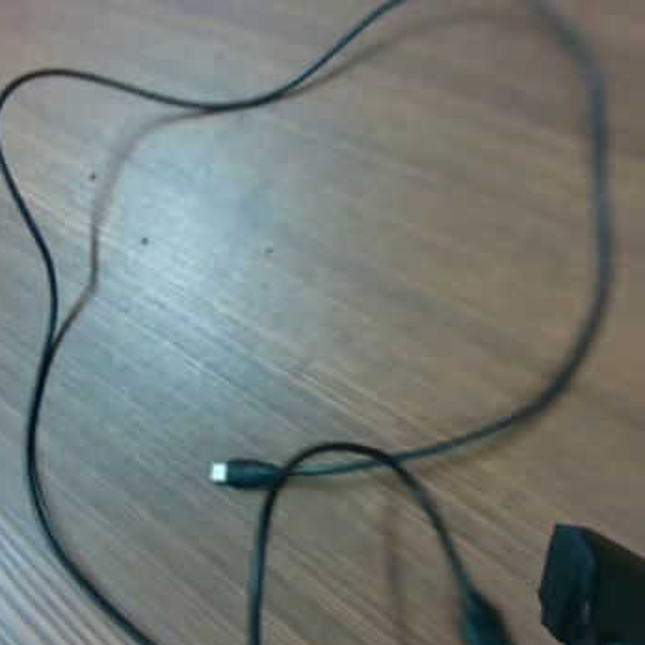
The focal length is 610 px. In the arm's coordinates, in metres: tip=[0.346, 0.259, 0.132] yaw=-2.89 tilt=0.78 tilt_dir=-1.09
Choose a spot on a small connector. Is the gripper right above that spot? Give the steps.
Small connector: at (246, 474)
Spot straight below the gripper: (353, 543)
Gap right in the picture ≈ -0.042 m
Gap up in the picture ≈ 0.026 m
Picture right, in the arm's axes = (cos(yaw), sin(yaw)) = (cos(-2.89), sin(-2.89)) = (-0.969, -0.249)
Picture up, in the arm's axes = (-sin(yaw), cos(yaw)) = (0.249, -0.969)
Move = gap right · picture right + gap up · picture up = -0.042 · (-0.969, -0.249) + 0.026 · (0.249, -0.969) = (0.047, -0.015) m
Target = tip + move = (0.346, 0.259) + (0.047, -0.015) = (0.393, 0.244) m
Length of the move = √(0.047² + (-0.015)²) = 0.049 m
Lined up (within 0.02 m)? 0.049 ≥ 0.02, so no
